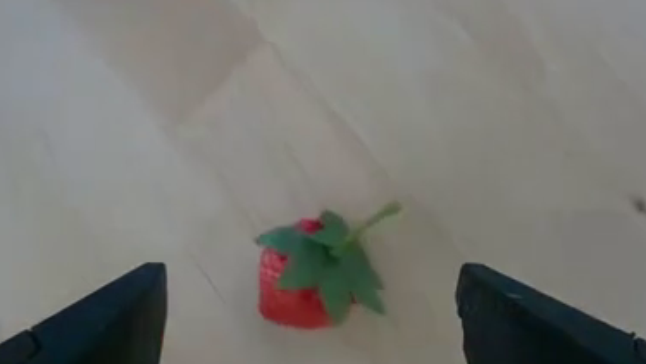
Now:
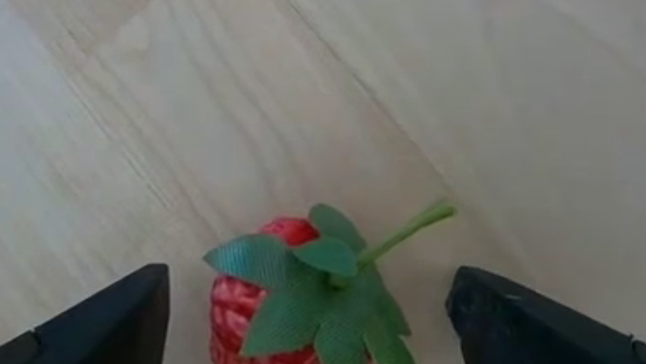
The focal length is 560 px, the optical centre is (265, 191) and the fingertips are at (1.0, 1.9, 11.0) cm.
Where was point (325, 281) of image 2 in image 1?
[327, 253]
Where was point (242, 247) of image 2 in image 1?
[276, 235]
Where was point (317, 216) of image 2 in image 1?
[324, 217]
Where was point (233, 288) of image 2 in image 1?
[273, 258]
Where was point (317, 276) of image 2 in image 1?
[322, 249]
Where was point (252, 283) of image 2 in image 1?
[283, 255]
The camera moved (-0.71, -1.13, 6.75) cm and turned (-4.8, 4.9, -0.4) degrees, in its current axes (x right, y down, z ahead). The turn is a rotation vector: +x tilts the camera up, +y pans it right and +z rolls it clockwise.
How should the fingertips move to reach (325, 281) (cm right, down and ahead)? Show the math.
In image 1: (327, 253)
Lens distortion: small
With the camera's turn undone = (327, 253) rotated by (4.8, -4.9, 0.4) degrees = (278, 206)
Disparity in y = 206 - 281 = -75 px
Pixels from centre = 206 - 191 = 15 px
Depth = (focal length × move down - pixels from centre × move ahead) / disparity = (560 × (-1.13) - 15 × 6.75) / (-75) = (-632.8 - 101.25) / (-75) = -734.05 / (-75) = 9.8 cm
Right of the camera = (x - centre x) × depth / focal length = (325 - 265) × 9.8 / 560 = 1.1 cm
Down from the camera = (y - centre y) × depth / focal length = (281 - 191) × 9.8 / 560 = 1.6 cm
Offset = (right, down, depth) - fingertips = (1.1, 1.6, 9.8) - (1.0, 1.9, 11.0) = (0.1, -0.3, -1.2) cm
Would the fingertips close on that exact spot? yes
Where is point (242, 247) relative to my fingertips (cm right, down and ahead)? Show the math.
In image 1: (276, 235)
Lens distortion: small
With the camera's turn undone = (276, 235) rotated by (4.8, -4.9, 0.4) degrees = (228, 188)
Disparity in y = 188 - 247 = -59 px
Pixels from centre = 188 - 191 = -3 px
Depth = (focal length × move down - pixels from centre × move ahead) / disparity = (560 × (-1.13) - (-3) × 6.75) / (-59) = (-632.8 - (-20.25)) / (-59) = -612.55 / (-59) = 10.4 cm
Right of the camera = (x - centre x) × depth / focal length = (242 - 265) × 10.4 / 560 = -0.4 cm
Down from the camera = (y - centre y) × depth / focal length = (247 - 191) × 10.4 / 560 = 1.0 cm
Offset = (right, down, depth) - fingertips = (-0.4, 1.0, 10.4) - (1.0, 1.9, 11.0) = (-1.4, -0.9, -0.6) cm
Would the fingertips close on that exact spot? maybe
